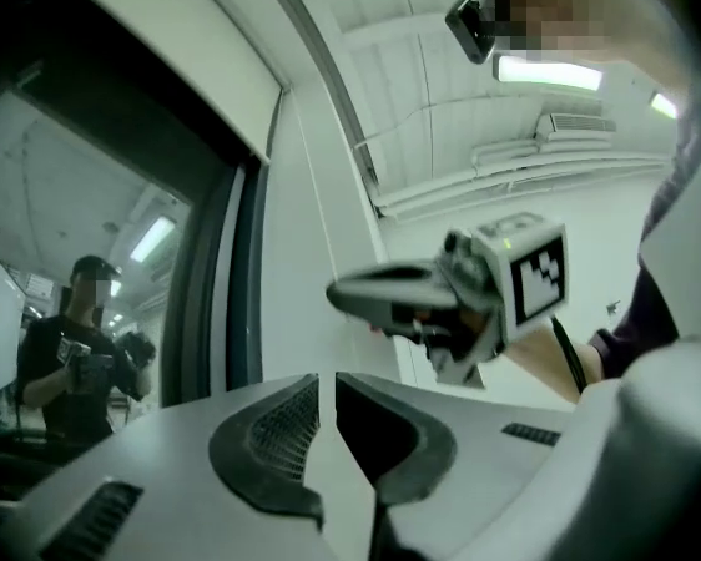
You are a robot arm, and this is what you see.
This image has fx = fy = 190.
How far away does the surface at x=333, y=231 sit from the point where this was shot? (Unit: metres) Tell me briefly.

The surface at x=333, y=231 sits about 0.35 metres away.

Of the surface at x=472, y=355 and the surface at x=407, y=143, which sits deeper in the scene? Tell me briefly.

I'd go with the surface at x=407, y=143.

Report the depth value at the surface at x=294, y=125. (Unit: metres) Tell me briefly.

The depth is 0.57 metres.

So how far is the surface at x=472, y=355 from the surface at x=448, y=142? (Unit: metres) Tell me briefly.

Looks like 2.26 metres.

i need the depth for the surface at x=455, y=181
(Unit: metres) Tell me briefly.

It's 1.60 metres away.

From this vantage point, how far off is the surface at x=448, y=142? (Unit: metres) Tell me briefly.

It's roughly 1.58 metres from the lens.

From where this photo was taken, how far away is the surface at x=480, y=139? (Unit: metres) Tell me briefly.

The depth is 1.53 metres.

